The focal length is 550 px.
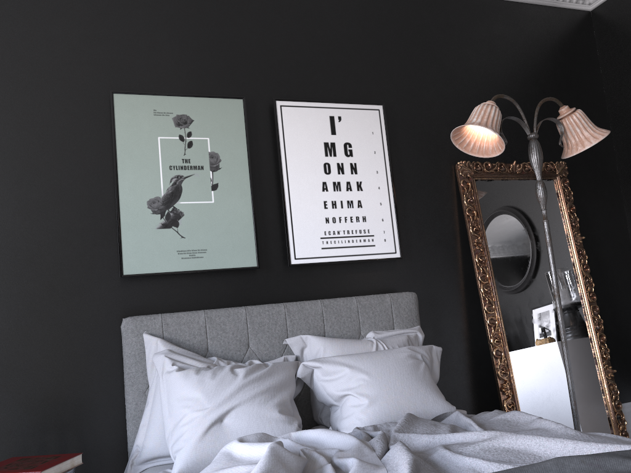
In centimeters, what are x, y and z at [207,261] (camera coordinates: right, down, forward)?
(-63, 8, 317)

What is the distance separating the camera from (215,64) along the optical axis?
3427 mm

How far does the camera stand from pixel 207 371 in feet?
8.47

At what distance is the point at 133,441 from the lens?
2.81m

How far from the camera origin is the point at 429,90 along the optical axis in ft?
12.9

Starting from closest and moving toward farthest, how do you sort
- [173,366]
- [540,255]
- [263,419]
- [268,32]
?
[263,419], [173,366], [268,32], [540,255]

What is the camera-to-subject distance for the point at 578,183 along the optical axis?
429cm

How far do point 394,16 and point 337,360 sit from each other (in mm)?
2556

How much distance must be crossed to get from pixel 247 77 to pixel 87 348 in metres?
1.89

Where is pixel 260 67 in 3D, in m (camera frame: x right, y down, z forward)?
(-0.36, -1.16, 3.53)

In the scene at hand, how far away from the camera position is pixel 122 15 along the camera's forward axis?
10.7ft

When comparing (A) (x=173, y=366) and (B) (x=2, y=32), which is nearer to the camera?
(A) (x=173, y=366)

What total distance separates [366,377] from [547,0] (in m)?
3.56

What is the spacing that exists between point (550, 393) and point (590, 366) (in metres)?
0.41

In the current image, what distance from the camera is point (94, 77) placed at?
3.16 m

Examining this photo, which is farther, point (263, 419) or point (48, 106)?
point (48, 106)

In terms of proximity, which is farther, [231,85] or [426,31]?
[426,31]

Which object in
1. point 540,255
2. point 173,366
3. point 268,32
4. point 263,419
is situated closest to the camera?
point 263,419

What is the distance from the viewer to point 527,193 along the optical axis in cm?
405

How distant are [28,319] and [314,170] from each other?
1844mm

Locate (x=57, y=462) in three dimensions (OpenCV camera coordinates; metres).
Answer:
(-1.05, 0.88, 2.23)

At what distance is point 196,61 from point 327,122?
0.90m

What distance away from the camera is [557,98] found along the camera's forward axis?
14.3 feet
